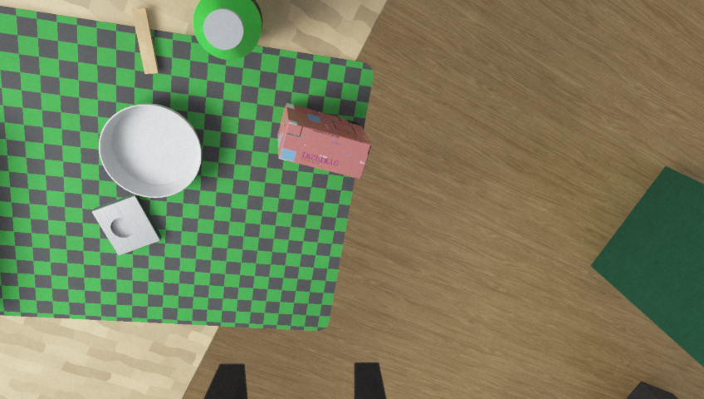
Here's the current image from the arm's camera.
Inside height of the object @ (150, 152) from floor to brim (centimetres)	2.2
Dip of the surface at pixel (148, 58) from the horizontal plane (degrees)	0
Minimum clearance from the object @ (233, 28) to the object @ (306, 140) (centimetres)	7.1
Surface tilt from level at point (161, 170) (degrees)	0
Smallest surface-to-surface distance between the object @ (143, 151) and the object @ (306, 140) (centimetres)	8.1
